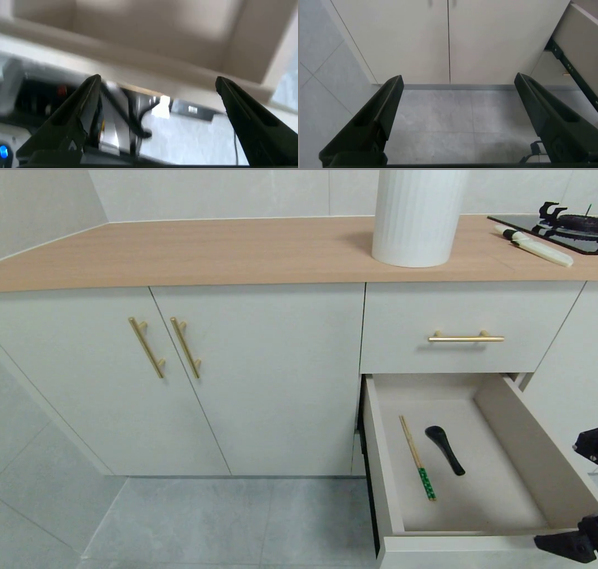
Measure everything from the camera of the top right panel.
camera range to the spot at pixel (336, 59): 64 cm
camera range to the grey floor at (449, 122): 89 cm
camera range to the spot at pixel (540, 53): 71 cm
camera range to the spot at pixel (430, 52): 73 cm
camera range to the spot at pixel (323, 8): 57 cm
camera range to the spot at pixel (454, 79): 87 cm
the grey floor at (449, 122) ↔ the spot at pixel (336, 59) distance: 63 cm
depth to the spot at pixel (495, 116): 90 cm
